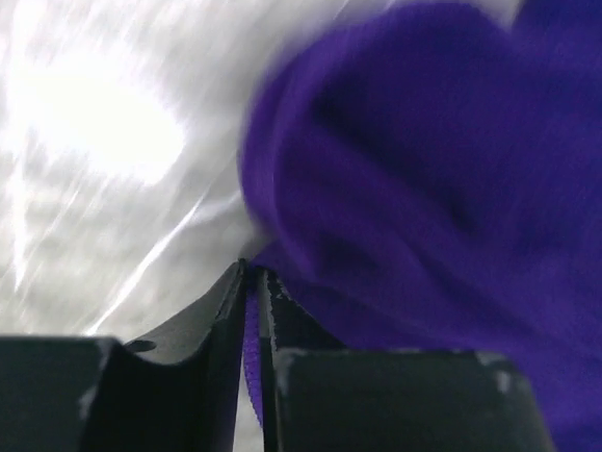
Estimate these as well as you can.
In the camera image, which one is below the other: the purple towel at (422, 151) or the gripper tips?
The gripper tips
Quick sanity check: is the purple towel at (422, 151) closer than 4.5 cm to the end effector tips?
No
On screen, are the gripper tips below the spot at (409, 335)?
No
